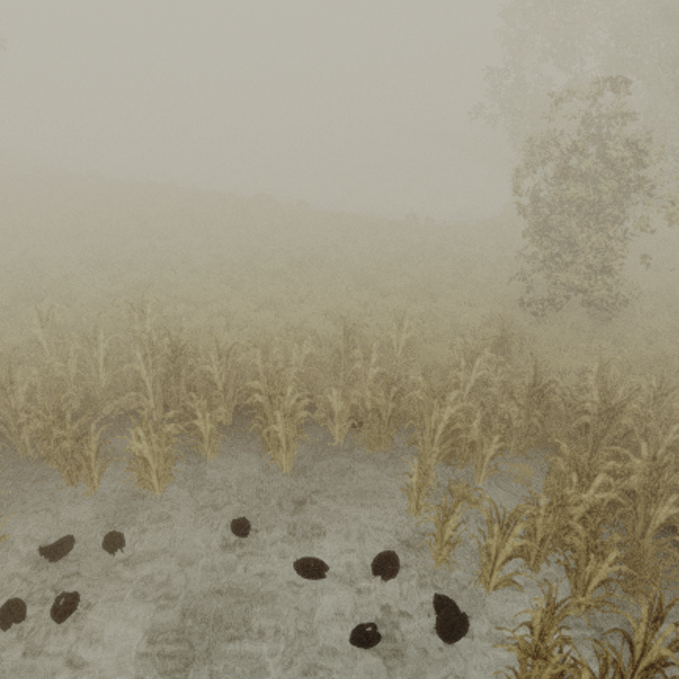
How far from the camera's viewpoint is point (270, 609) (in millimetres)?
6660

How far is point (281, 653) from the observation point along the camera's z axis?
623cm

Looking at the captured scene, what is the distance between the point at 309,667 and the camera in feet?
20.1

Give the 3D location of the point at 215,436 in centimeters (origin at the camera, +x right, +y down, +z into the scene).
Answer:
(-211, 160, 852)

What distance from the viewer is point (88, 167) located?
109 feet

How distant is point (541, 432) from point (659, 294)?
9.07 meters

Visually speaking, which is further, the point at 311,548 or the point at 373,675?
the point at 311,548

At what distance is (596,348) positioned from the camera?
12.4 meters

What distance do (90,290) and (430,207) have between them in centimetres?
1848

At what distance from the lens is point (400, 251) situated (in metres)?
18.2

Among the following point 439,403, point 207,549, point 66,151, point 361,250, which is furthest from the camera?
point 66,151

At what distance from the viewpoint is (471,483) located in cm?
873

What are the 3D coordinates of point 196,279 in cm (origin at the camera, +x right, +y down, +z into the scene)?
(-430, -184, 1471)

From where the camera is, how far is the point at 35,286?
1354 cm

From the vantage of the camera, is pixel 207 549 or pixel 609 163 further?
pixel 609 163

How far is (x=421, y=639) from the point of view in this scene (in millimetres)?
6501

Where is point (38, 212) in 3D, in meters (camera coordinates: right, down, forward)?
(-13.27, -5.64, 20.98)

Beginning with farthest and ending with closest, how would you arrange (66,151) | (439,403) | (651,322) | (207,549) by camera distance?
1. (66,151)
2. (651,322)
3. (439,403)
4. (207,549)

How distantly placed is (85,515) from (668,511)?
26.8ft

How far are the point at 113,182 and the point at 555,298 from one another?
23022 millimetres

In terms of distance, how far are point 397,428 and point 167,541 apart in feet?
13.5

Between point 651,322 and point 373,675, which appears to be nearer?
point 373,675

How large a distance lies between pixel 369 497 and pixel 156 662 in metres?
3.67
